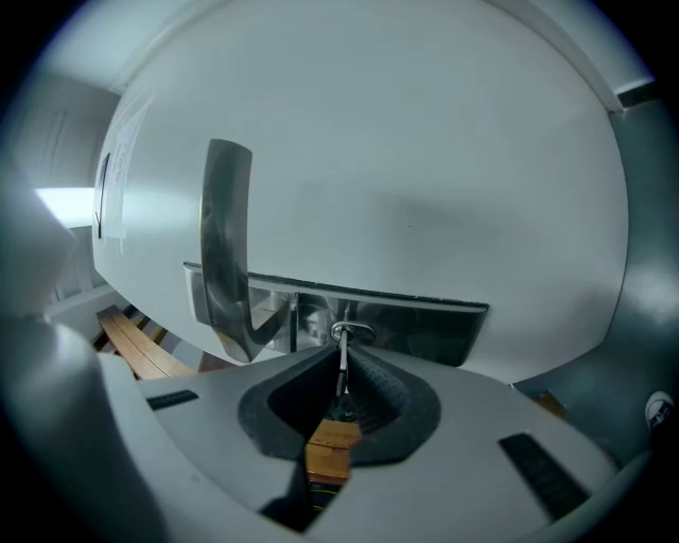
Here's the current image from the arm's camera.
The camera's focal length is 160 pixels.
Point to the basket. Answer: not in this picture
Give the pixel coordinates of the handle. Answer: (225, 239)
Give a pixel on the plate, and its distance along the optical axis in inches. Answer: (424, 319), 5.0 in
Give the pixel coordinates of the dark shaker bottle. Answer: not in frame
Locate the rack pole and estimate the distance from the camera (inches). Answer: not in the image
